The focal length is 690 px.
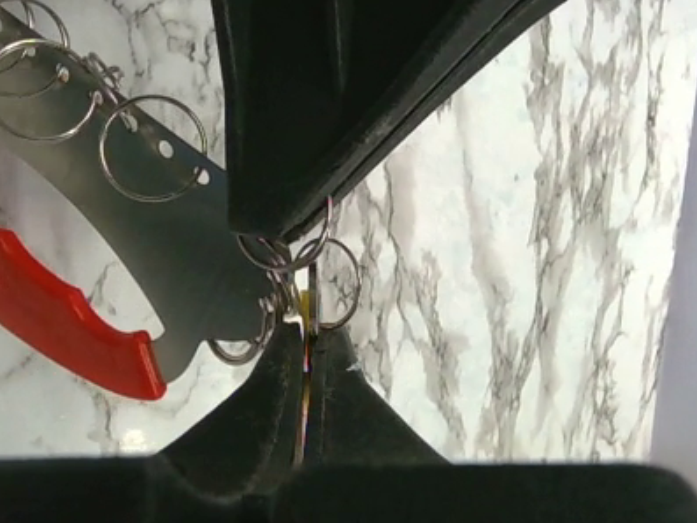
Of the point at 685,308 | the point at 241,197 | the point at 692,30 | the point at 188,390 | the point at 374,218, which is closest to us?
the point at 241,197

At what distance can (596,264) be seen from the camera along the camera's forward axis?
0.504 meters

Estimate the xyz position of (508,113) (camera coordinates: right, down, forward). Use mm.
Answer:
(94, -88, 406)

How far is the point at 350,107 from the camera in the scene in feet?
0.408

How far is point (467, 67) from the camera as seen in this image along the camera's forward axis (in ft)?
0.432

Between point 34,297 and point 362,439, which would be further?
point 34,297

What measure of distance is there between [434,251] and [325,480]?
35.0 centimetres

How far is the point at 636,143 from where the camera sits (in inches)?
20.42

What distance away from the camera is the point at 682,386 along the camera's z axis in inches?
23.96

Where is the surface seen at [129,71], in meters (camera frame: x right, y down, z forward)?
(-0.080, -0.069, 0.249)

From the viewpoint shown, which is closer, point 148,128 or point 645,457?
point 148,128

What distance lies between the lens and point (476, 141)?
38.9cm

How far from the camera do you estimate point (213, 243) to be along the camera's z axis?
15.8 centimetres

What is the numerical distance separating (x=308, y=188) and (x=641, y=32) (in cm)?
45.6

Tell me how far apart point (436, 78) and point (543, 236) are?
34.6 centimetres

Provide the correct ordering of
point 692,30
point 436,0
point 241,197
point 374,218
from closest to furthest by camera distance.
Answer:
1. point 436,0
2. point 241,197
3. point 374,218
4. point 692,30

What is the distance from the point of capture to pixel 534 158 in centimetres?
43.1

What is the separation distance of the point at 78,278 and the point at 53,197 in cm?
3.0

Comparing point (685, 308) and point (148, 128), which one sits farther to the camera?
point (685, 308)

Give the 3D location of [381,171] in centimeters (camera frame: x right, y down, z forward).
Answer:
(1.6, -4.5, 34.2)

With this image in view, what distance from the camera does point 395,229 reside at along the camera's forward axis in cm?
35.6

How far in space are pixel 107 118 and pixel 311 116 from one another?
53 mm

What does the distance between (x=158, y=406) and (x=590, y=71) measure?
0.354 meters
